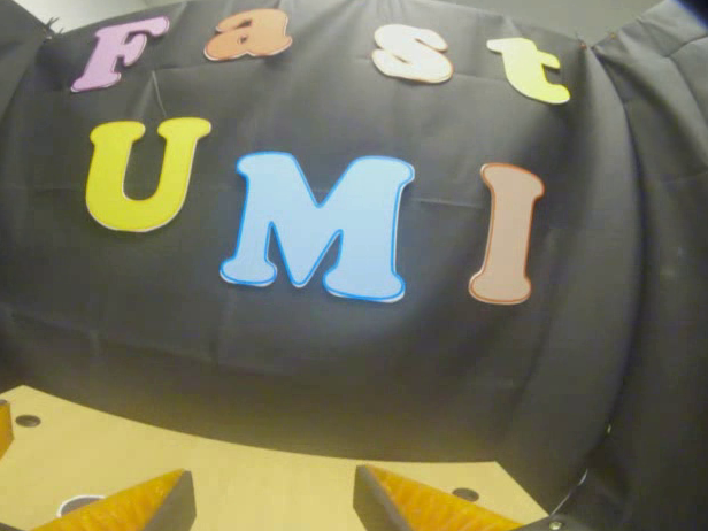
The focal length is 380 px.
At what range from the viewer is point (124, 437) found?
1.681 ft

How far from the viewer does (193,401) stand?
0.651m

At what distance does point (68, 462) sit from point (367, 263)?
2.148 feet

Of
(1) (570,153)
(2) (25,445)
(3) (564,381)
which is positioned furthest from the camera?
(1) (570,153)

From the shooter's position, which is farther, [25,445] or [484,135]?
[484,135]

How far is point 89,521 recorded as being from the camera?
0.213 feet

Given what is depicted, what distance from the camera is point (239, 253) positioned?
0.698m

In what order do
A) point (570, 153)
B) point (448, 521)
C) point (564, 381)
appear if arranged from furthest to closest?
point (570, 153)
point (564, 381)
point (448, 521)

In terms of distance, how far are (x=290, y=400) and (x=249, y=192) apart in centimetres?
47.8

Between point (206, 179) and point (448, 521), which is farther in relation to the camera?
point (206, 179)

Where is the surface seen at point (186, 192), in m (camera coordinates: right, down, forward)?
(-0.346, -0.185, 0.715)

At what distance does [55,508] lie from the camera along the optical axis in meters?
0.251

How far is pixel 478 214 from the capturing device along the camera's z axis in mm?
699

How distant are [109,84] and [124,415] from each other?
3.307 ft

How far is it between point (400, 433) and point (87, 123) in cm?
114.4

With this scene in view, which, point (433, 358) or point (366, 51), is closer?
point (433, 358)

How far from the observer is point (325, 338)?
674mm

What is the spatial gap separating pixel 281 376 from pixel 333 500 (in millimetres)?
289

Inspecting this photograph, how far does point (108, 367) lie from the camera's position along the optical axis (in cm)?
64.4

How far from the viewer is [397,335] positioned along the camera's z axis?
67.0 centimetres

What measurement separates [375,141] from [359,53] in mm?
308

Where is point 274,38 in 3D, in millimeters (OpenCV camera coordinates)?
(-166, -695, 796)

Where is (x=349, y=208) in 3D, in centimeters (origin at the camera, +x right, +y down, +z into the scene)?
(-0.5, -12.3, 69.8)
